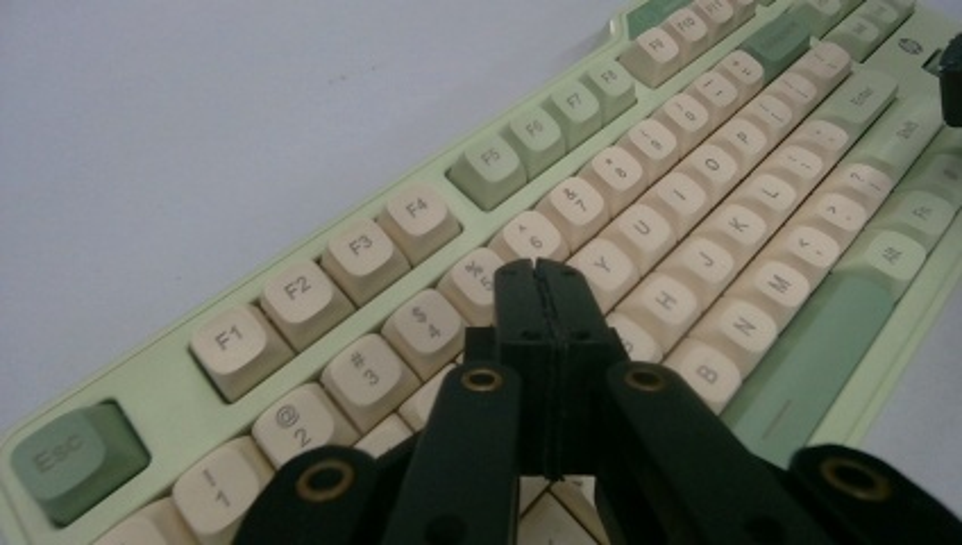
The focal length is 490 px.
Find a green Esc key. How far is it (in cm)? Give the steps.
Pixel: (82, 455)
Edges: (55, 421), (104, 495)
Apparent size = √((104 − 55)² + (495 − 421)²) = 89 px
True size ≈ 1.9 cm
Depth = focal length × true size / apparent size = 490 × 1.9 / 89 = 10.5 cm
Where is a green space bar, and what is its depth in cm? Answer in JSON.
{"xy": [772, 414], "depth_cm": 11.9}
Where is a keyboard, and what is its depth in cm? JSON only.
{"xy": [727, 166], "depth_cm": 15.9}
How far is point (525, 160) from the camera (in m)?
0.154
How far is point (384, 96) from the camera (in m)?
0.217
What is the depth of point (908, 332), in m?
0.138
